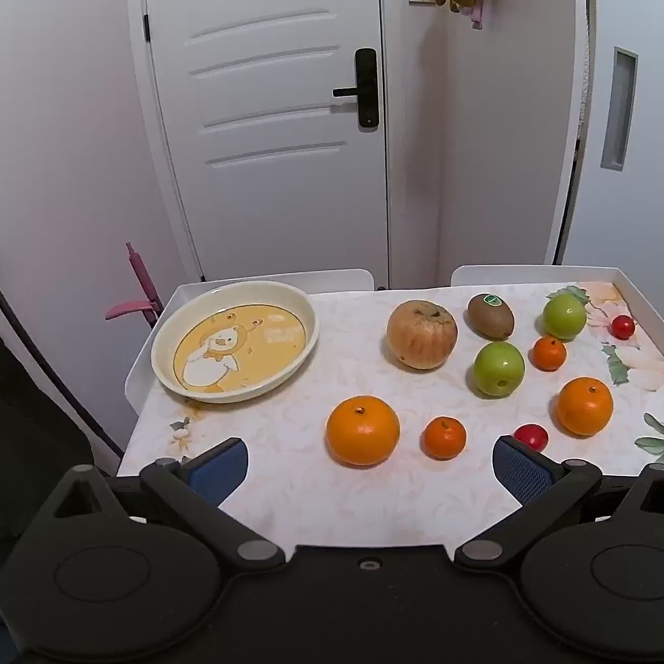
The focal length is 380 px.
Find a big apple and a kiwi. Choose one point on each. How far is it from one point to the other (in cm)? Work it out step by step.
Big apple: at (421, 335), depth ≈ 36.7 cm
Kiwi: at (490, 317), depth ≈ 42.6 cm
Difference across the image ≈ 9.2 cm
Depth difference = 42.6 - 36.7 = 5.9 cm
Straight-line distance = sqrt(difference across the image^2 + depth difference^2) = sqrt(9.2^2 + 5.9^2) = 10.9 cm
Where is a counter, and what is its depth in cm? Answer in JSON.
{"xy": [284, 490], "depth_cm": 30.7}
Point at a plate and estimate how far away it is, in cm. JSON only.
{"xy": [169, 375], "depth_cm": 38.6}
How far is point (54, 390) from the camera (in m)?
0.671
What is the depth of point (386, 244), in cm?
140.4
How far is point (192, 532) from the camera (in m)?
0.066
